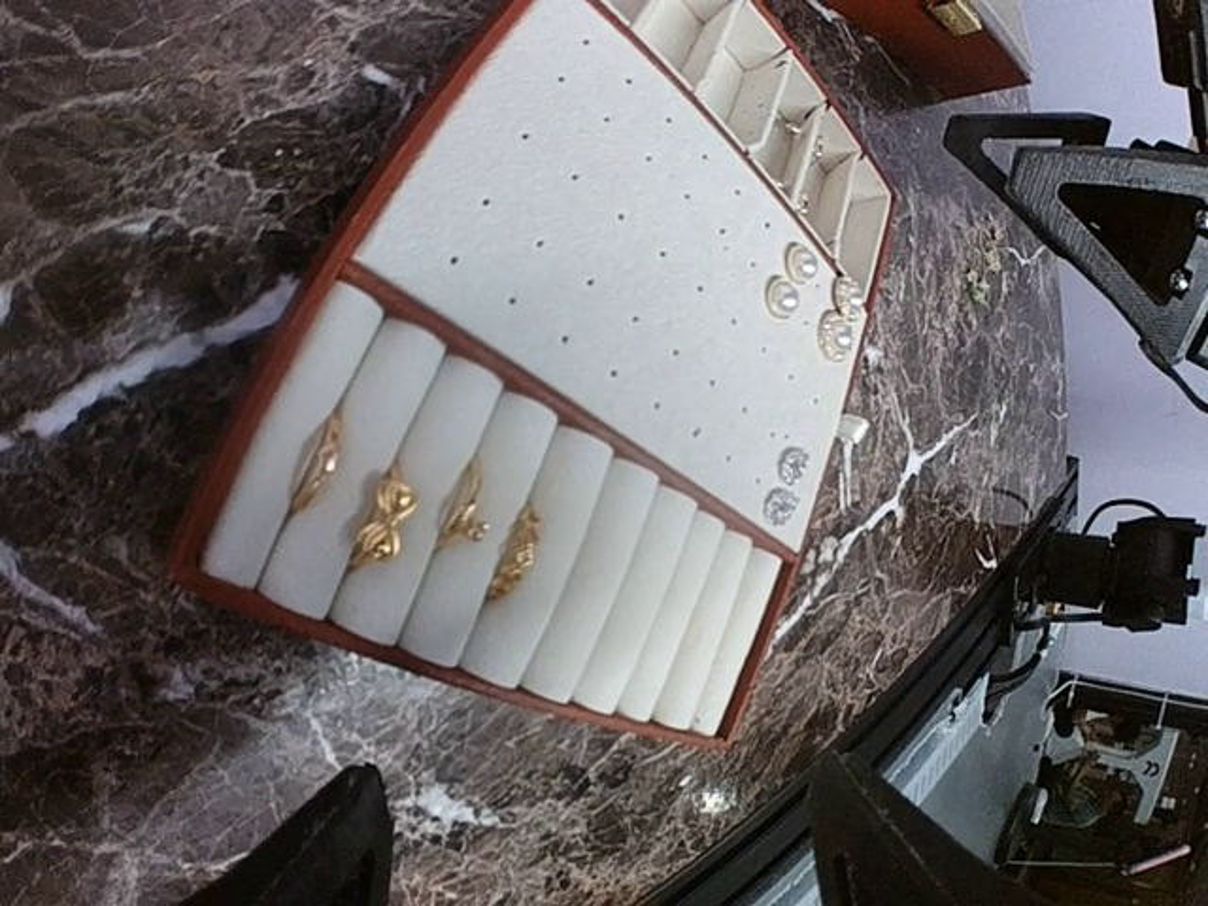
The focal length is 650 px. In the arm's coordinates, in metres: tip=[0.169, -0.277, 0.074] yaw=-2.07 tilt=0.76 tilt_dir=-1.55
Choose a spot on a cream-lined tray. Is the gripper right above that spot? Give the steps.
Cream-lined tray: at (521, 457)
Where the gripper would land: (428, 675)
Error right in the image ≈ 0.013 m
Error up in the image ≈ 0.051 m
Image right, in the arm's axes = (cos(yaw), sin(yaw)) = (cos(-2.07), sin(-2.07)) = (-0.479, -0.878)
Image up, in the arm's axes = (-sin(yaw), cos(yaw)) = (0.878, -0.479)
Move = error right × image right + error up × image up = 0.013 × (-0.479, -0.878) + 0.051 × (0.878, -0.479) = (0.039, -0.036) m
Target = tip + move = (0.169, -0.277) + (0.039, -0.036) = (0.208, -0.313) m
Distance to move = √(0.039² + (-0.036)²) = 0.053 m
Lined up (within 0.02 m)? 0.053 ≥ 0.02, so no
